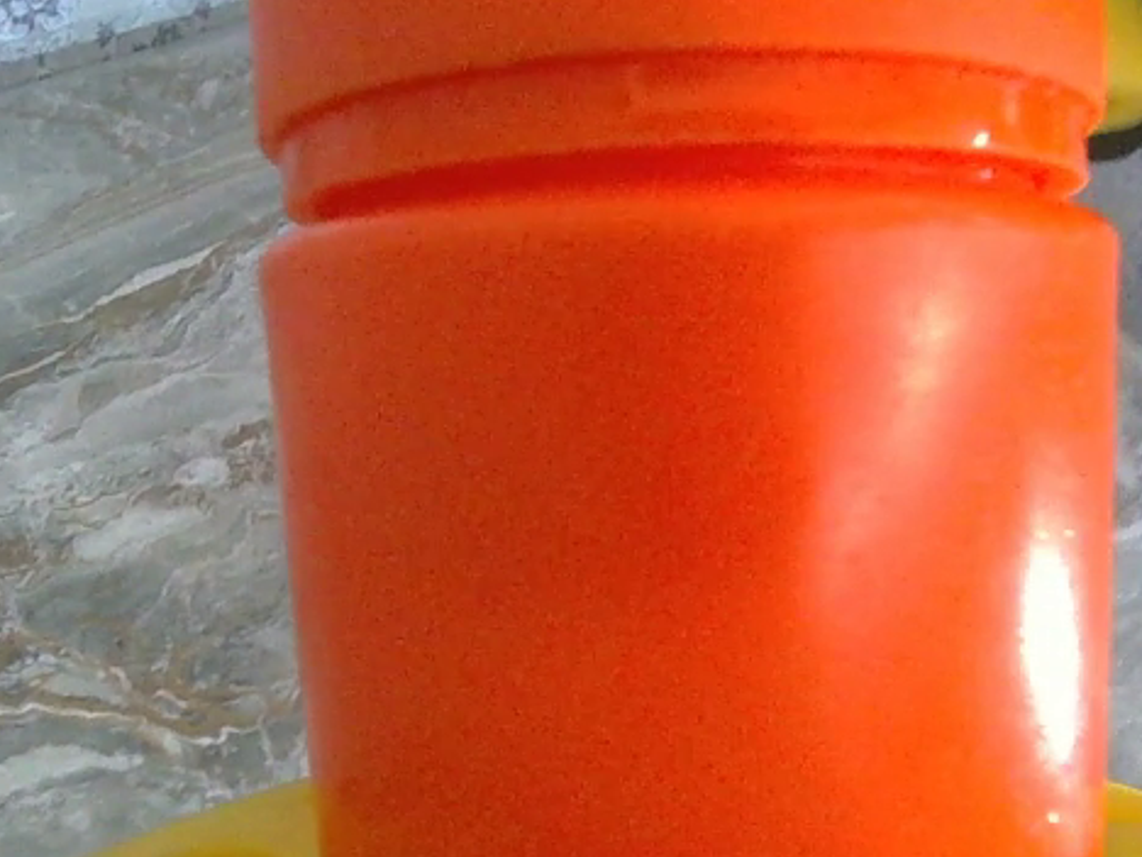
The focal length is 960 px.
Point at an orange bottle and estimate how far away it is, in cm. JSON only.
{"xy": [689, 294], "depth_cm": 4.7}
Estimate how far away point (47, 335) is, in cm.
34.6
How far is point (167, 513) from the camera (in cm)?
32.7
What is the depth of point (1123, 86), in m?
0.14
